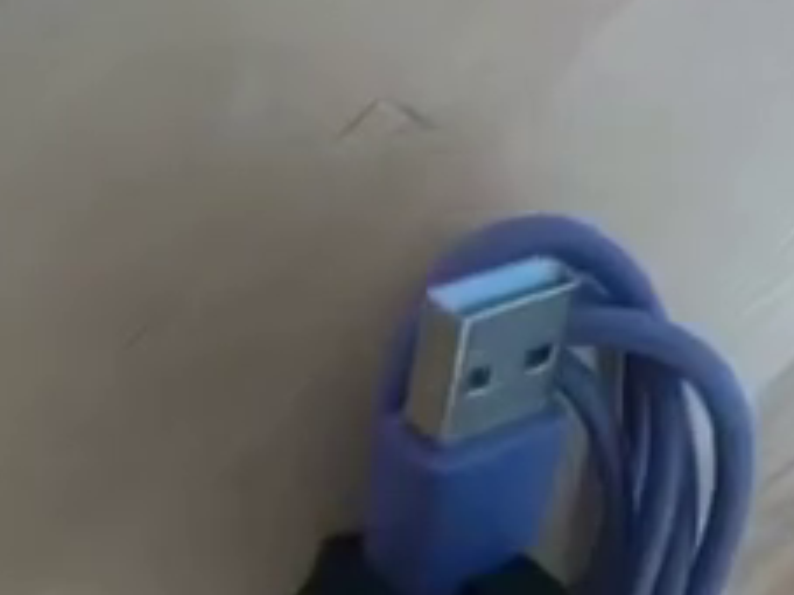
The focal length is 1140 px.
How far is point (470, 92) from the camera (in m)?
0.084
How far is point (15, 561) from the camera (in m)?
0.088
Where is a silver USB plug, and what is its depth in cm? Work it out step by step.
Location: (498, 309)
Opposite edges: (471, 435), (504, 267)
Apparent span = sqrt((504 - 471)^2 + (435 - 267)^2) = 171 px
Physical span: about 1.4 cm
Depth = focal length * physical span / apparent span = 1140 * 1.4 / 171 = 9.3 cm
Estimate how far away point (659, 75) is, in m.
0.088
